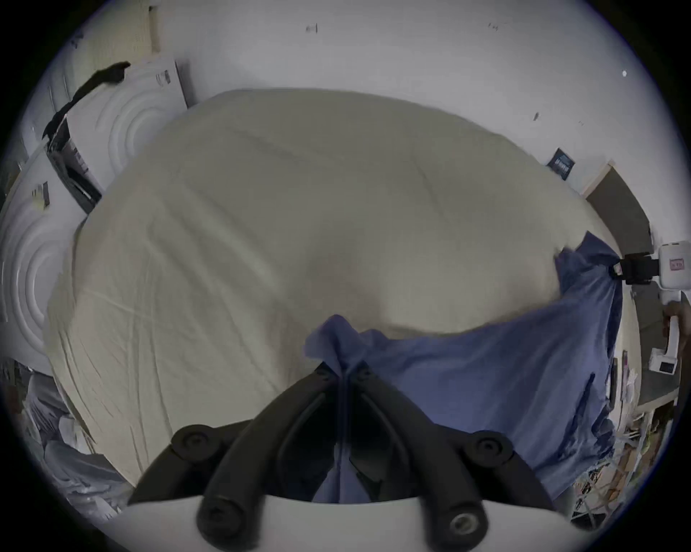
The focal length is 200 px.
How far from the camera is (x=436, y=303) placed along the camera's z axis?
202 millimetres

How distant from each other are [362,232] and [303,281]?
3.48 inches

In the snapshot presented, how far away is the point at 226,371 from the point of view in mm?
157

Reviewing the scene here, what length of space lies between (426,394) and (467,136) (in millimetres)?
664

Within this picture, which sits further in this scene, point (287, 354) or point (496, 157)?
point (496, 157)

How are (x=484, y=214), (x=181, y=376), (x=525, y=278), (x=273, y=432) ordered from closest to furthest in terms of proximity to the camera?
(x=273, y=432) → (x=181, y=376) → (x=525, y=278) → (x=484, y=214)

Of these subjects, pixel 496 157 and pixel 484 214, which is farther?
pixel 496 157

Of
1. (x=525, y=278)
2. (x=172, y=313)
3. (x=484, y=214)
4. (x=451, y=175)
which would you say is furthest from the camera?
(x=451, y=175)

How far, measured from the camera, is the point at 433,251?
22.9 centimetres

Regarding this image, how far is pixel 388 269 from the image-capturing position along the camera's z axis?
0.21 metres

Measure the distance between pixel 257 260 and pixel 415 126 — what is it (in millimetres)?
492

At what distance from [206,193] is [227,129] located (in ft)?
0.82

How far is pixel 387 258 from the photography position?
219 mm

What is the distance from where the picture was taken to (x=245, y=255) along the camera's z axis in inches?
8.12

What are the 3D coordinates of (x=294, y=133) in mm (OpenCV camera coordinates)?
(-102, -284, 329)

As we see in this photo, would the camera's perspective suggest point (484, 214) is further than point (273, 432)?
Yes

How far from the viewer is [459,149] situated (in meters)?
0.38

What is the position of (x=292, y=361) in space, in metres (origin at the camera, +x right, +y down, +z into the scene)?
(-0.048, 0.075, 0.168)

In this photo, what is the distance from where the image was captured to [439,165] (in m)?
0.32

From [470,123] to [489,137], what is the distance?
11.1 centimetres

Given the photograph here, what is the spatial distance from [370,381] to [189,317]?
19.6cm

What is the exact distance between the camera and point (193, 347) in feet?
0.53

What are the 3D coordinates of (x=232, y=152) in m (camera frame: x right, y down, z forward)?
(-0.208, -0.229, 0.292)
